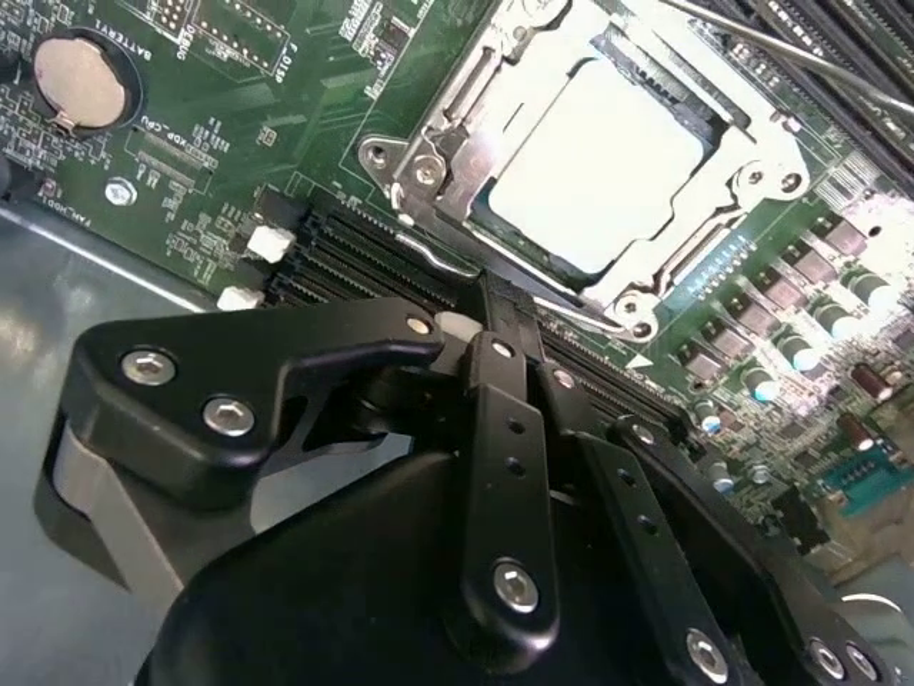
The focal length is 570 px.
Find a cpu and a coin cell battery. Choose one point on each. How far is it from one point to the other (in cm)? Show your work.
Cpu: at (594, 170), depth ≈ 14.2 cm
Coin cell battery: at (87, 79), depth ≈ 13.1 cm
Offset across the image ≈ 12.3 cm
Depth offset = 14.2 - 13.1 = 1.1 cm
Distance = sqrt(offset across the image^2 + depth offset^2) = sqrt(12.3^2 + 1.1^2) = 12.3 cm
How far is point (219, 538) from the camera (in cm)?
6.9
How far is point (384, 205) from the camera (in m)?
0.155
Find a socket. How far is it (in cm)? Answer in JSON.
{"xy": [427, 159], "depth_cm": 14.2}
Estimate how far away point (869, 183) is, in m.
0.152
